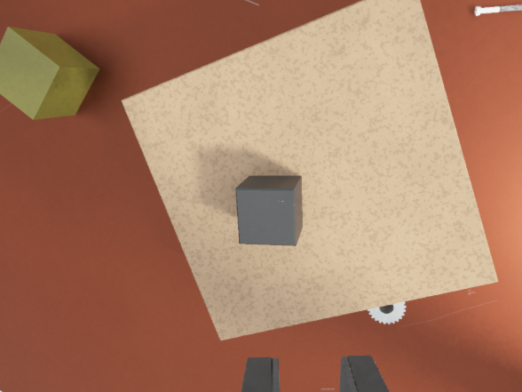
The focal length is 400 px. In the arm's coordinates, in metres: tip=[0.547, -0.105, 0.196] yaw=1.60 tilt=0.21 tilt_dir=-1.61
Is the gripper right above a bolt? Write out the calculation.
Bolt: at (500, 9)
Going straight down, the gripper lands at: (332, 220)
Gap right in the picture ≈ 0.087 m
Gap up in the picture ≈ 0.109 m
Picture right, in the arm's axes = (cos(yaw), sin(yaw)) = (cos(1.60), sin(1.60)) = (-0.029, 1.000)
Picture up, in the arm's axes = (-sin(yaw), cos(yaw)) = (-1.000, -0.029)
Move = gap right * picture right + gap up * picture up = 0.087 * (-0.029, 1.000) + 0.109 * (-1.000, -0.029) = (-0.112, 0.084) m
New position = tip + move = (0.547, -0.105) + (-0.112, 0.084) = (0.435, -0.021) m
Distance to move = sqrt((-0.112)^2 + 0.084^2) = 0.140 m
Lined up (within 0.02 m)? 0.140 >= 0.02, so no
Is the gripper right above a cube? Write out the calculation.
Cube: at (270, 210)
Going straight down, the gripper lands at: (332, 220)
Gap right in the picture ≈ -0.028 m
Gap up in the picture ≈ 0.013 m
Picture right, in the arm's axes = (cos(yaw), sin(yaw)) = (cos(1.60), sin(1.60)) = (-0.029, 1.000)
Picture up, in the arm's axes = (-sin(yaw), cos(yaw)) = (-1.000, -0.029)
Move = gap right * picture right + gap up * picture up = -0.028 * (-0.029, 1.000) + 0.013 * (-1.000, -0.029) = (-0.012, -0.028) m
New position = tip + move = (0.547, -0.105) + (-0.012, -0.028) = (0.535, -0.133) m
Distance to move = sqrt((-0.012)^2 + (-0.028)^2) = 0.030 m
Lined up (within 0.02 m)? 0.030 >= 0.02, so no
